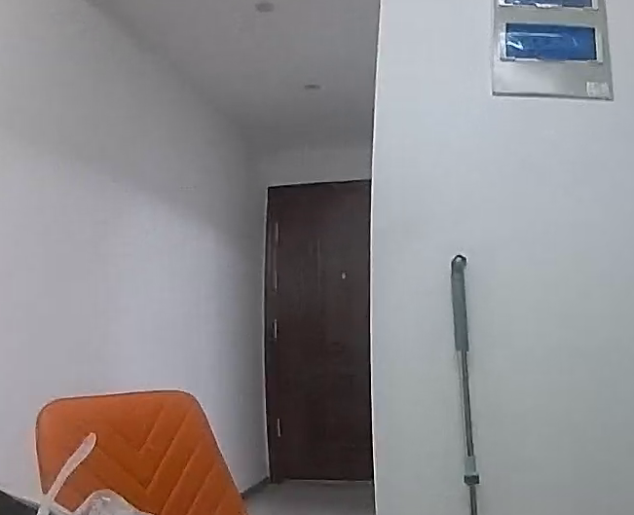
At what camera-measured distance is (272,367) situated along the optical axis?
14.358ft

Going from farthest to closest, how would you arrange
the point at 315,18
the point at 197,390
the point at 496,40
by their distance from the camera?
the point at 197,390 → the point at 315,18 → the point at 496,40

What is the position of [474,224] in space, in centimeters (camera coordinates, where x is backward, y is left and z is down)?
(-149.8, -39.8, -8.9)

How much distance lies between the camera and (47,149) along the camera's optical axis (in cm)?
213.6

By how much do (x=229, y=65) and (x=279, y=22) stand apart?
0.571 meters

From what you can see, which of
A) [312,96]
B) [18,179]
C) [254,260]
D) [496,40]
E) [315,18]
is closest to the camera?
[496,40]

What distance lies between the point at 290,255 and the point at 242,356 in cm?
86.7

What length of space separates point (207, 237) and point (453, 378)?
95.59 inches

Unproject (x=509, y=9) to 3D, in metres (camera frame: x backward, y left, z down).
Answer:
(-1.571, -0.501, -0.740)

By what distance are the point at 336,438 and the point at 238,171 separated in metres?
1.986

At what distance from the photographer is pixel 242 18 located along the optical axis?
266.6 cm

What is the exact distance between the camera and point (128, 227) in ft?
8.999

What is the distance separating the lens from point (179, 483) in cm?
93.3

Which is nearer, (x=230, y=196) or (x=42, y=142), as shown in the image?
(x=42, y=142)

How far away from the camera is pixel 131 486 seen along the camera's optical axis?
86.5 centimetres

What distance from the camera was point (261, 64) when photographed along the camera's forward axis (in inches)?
125.46

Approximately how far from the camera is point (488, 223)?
148.9cm

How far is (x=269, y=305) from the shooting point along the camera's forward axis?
4459 mm

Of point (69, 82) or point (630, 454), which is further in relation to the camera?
point (69, 82)

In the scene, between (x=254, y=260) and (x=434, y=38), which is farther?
(x=254, y=260)

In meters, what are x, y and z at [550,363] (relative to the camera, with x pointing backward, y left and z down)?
(-1.387, -0.578, 0.258)

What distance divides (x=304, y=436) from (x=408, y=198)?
9.961ft

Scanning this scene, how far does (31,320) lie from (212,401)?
65.84 inches
